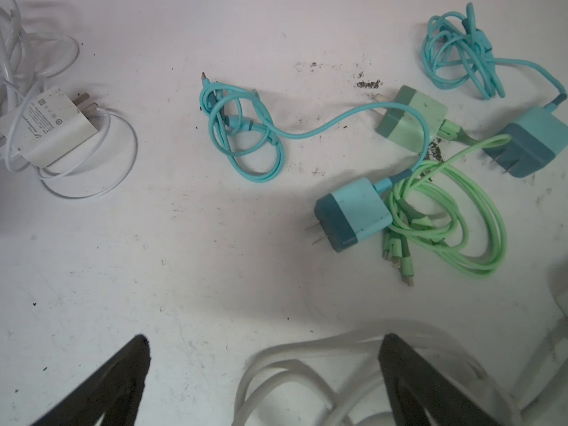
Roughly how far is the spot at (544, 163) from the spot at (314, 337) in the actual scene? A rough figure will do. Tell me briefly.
approx 228 mm

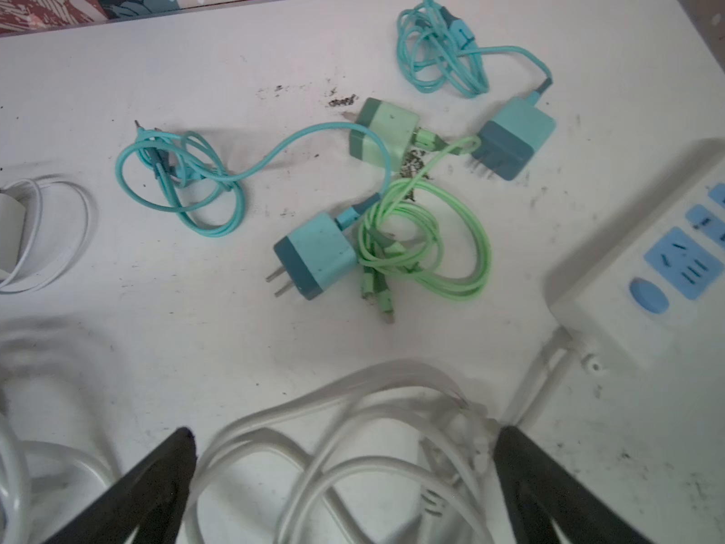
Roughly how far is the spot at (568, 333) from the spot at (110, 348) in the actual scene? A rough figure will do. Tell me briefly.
approx 318 mm

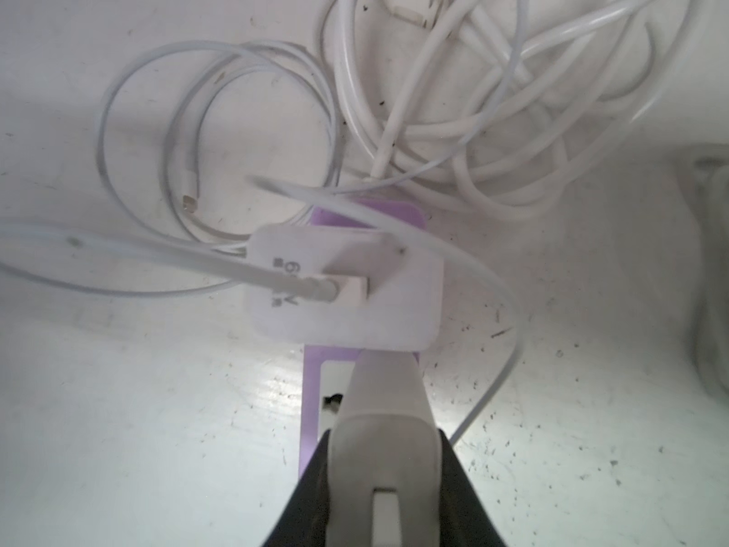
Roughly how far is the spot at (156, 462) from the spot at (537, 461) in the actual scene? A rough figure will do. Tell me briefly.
approx 192 mm

